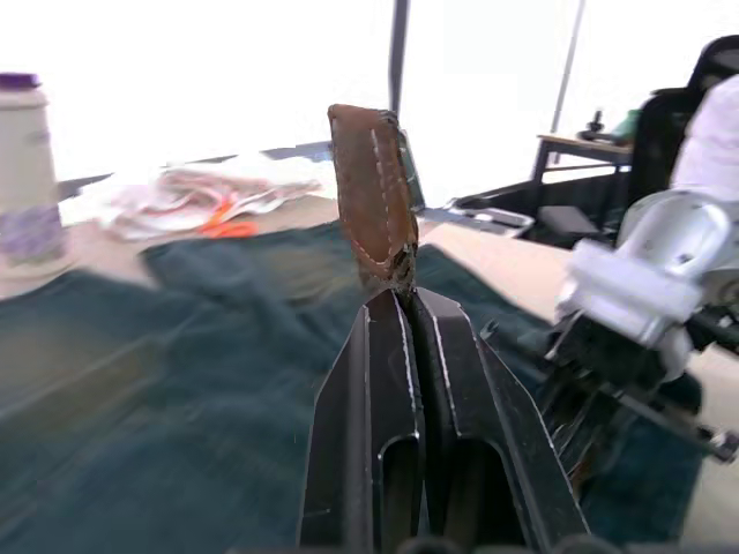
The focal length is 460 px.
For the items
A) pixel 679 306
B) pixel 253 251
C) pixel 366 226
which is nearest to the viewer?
pixel 366 226

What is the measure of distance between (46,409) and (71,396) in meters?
0.014

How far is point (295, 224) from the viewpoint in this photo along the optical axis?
64.5 centimetres

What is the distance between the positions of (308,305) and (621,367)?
0.263 m

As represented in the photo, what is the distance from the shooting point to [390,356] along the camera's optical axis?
7.0 centimetres

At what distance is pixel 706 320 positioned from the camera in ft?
0.653

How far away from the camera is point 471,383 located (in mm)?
66

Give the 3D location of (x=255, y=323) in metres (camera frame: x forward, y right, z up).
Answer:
(0.356, -0.088, -0.036)

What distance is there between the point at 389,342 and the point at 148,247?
519 millimetres

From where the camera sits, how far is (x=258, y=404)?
0.928 feet

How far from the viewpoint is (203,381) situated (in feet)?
0.975

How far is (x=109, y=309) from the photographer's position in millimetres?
370

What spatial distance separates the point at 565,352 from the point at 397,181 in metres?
0.152

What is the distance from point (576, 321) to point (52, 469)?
27.3 centimetres

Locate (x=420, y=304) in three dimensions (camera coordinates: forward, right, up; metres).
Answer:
(0.086, 0.010, -0.005)

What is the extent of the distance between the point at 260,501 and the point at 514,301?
0.335 metres

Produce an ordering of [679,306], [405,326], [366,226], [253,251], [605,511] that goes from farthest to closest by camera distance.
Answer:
[253,251], [605,511], [679,306], [366,226], [405,326]

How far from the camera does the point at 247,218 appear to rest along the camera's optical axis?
2.116ft

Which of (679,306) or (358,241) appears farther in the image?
(679,306)

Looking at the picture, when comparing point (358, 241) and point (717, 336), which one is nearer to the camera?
point (358, 241)

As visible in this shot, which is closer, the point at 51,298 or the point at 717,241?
the point at 717,241

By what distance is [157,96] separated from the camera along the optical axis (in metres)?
0.850

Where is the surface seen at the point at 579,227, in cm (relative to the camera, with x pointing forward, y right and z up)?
(102.6, 47.7, 11.2)
